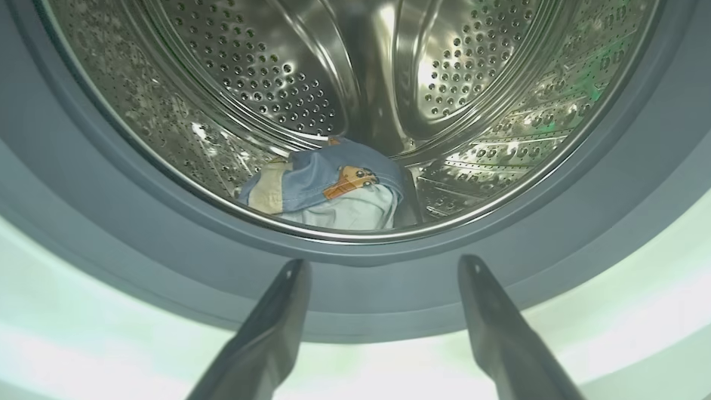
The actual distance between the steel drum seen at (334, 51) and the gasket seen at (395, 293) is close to 332 millimeters.
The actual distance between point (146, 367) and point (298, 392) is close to 91 millimeters.
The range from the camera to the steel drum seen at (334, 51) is 449 millimeters.
